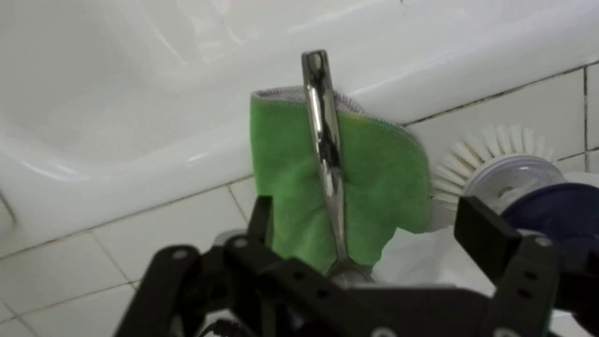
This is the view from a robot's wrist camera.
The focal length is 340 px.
Find the depth of the folded green cloth at pixel 384,173. Measure in centimetres.
Answer: 21.1
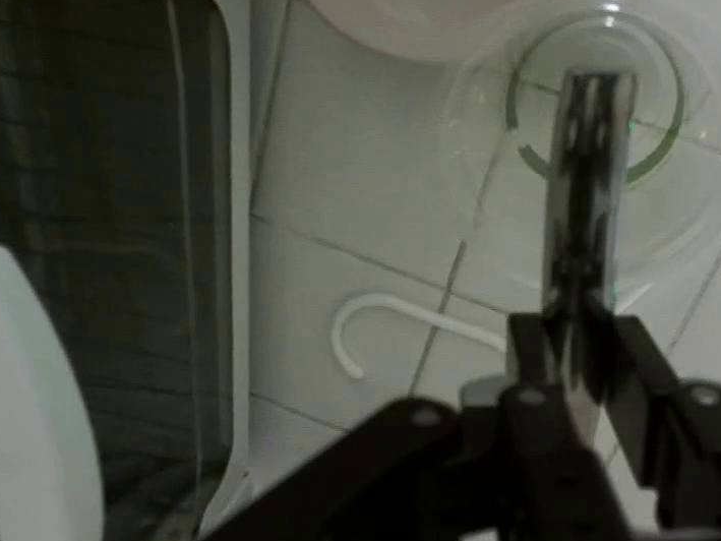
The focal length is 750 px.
Find the depth of the spot at 605,314. Measure in centimetres.
Answer: 16.8
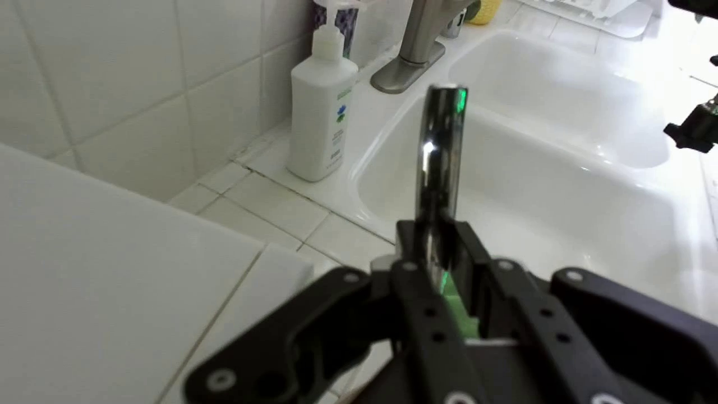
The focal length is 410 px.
Find the depth of the handle at pixel 440,152. Measure in centimetres.
Answer: 16.9
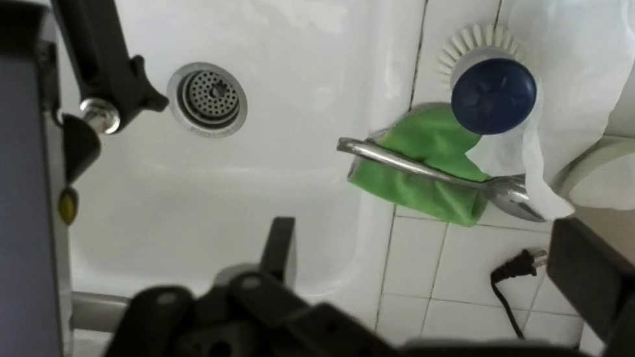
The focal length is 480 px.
Find the depth of the sink at pixel 300,135. Measure in centimetres.
Answer: 65.9
